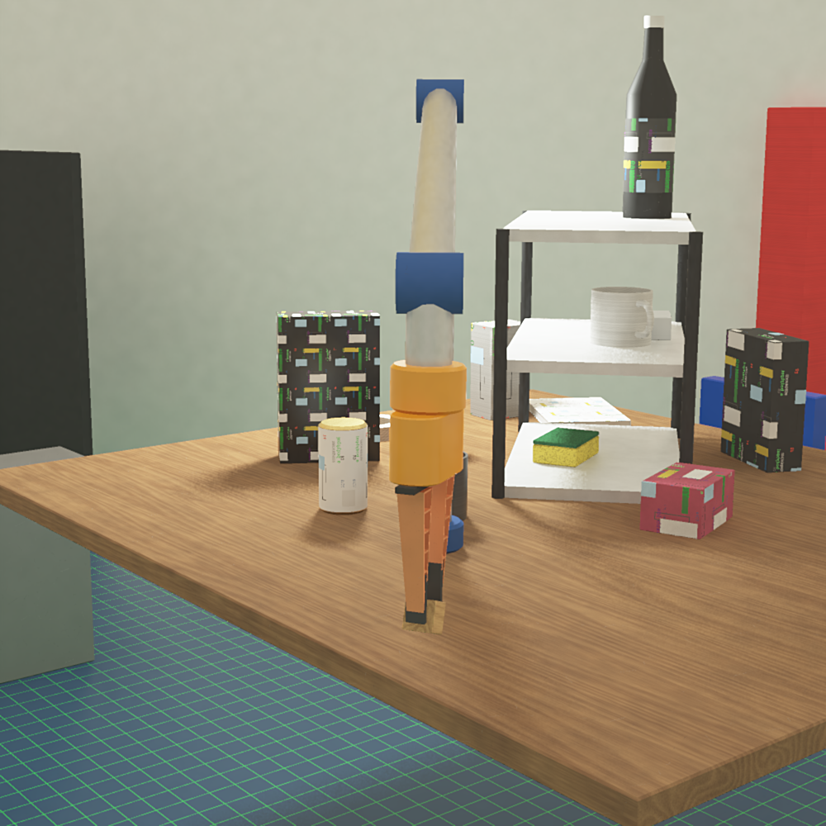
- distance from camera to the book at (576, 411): 2.51 m
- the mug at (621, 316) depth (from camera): 2.05 m
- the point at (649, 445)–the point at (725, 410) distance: 0.14 m
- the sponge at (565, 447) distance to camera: 2.08 m
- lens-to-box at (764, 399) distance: 2.13 m
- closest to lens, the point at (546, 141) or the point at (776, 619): The point at (776, 619)
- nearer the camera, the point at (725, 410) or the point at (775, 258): The point at (725, 410)
